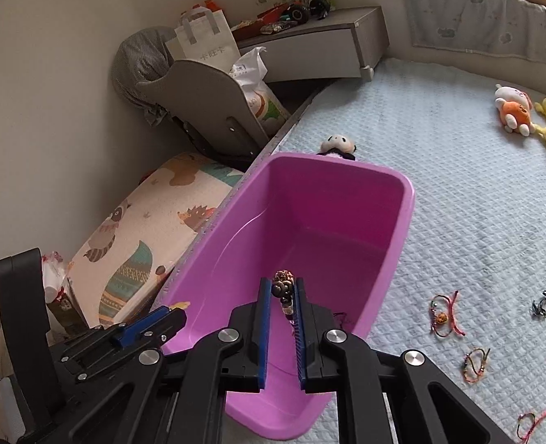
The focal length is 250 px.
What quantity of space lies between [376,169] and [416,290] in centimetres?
22.4

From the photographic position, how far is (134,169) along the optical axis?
3.735 ft

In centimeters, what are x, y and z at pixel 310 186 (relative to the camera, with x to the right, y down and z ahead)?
(6.4, -6.1, 42.9)

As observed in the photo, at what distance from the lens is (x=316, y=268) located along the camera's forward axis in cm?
47.6

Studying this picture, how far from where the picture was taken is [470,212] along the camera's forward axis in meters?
0.405

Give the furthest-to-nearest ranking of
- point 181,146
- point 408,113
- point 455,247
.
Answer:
point 181,146, point 408,113, point 455,247

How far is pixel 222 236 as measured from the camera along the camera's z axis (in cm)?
38.3

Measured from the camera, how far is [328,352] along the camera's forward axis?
73 millimetres

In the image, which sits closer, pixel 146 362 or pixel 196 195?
pixel 146 362

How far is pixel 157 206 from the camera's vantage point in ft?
2.532

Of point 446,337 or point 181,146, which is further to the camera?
point 181,146

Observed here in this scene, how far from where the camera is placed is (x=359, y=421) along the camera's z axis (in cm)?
4.3

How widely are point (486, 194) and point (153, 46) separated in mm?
1286

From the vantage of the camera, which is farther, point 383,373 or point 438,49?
point 438,49

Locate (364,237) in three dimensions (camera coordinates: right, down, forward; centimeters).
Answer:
(17.0, 2.9, 45.0)

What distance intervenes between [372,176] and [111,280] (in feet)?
2.331

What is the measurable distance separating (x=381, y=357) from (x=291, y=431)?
191 millimetres

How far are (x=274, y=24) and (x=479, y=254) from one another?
963 mm

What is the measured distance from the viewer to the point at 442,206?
44.1 centimetres

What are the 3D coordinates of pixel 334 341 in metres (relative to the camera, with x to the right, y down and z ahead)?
(0.019, 0.038, 0.073)

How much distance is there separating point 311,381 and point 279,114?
930 millimetres

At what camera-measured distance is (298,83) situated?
941mm

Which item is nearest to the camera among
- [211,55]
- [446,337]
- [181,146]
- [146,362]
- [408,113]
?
[146,362]
